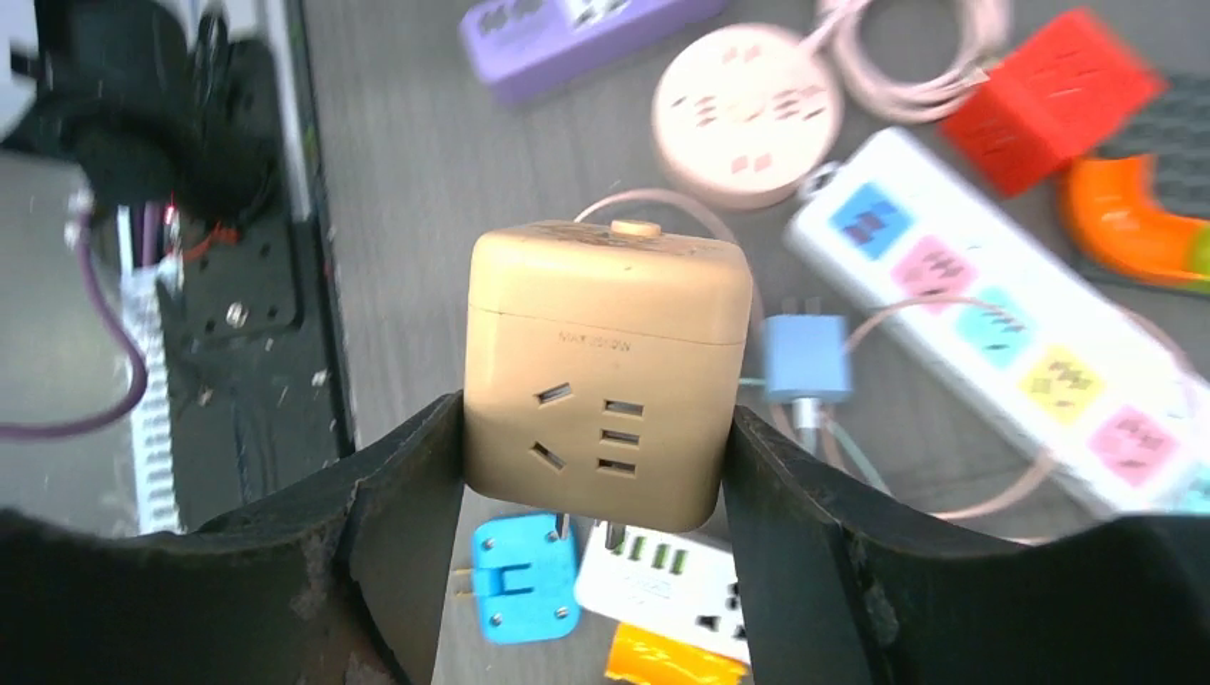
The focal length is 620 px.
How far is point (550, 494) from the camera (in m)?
0.130
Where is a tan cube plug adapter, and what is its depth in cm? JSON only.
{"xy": [607, 378], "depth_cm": 12.2}
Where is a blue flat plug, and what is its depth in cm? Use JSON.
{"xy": [517, 578], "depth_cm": 33.1}
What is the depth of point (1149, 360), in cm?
30.8
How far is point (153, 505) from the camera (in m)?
0.365
